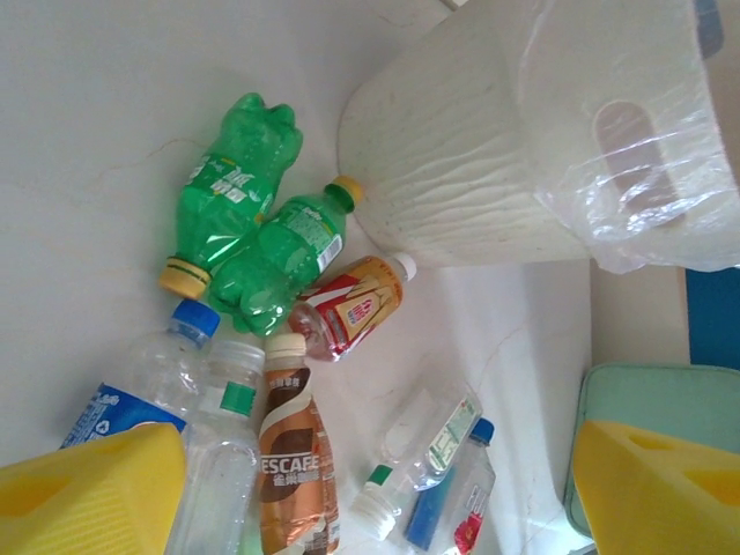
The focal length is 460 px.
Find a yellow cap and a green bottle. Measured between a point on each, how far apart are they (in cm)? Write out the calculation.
Yellow cap: pixel (180, 278), depth ≈ 30.1 cm
Green bottle: pixel (227, 197), depth ≈ 30.8 cm
Offset across the image ≈ 6.2 cm
Depth offset = 30.8 − 30.1 = 0.7 cm
Total distance = √(offset across the image² + depth offset²) = √(6.2² + 0.7²) = 6.2 cm
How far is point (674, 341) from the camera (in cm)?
72.8
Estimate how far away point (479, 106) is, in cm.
30.6
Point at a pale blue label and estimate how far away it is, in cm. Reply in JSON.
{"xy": [113, 411], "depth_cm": 25.6}
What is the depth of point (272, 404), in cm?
34.4
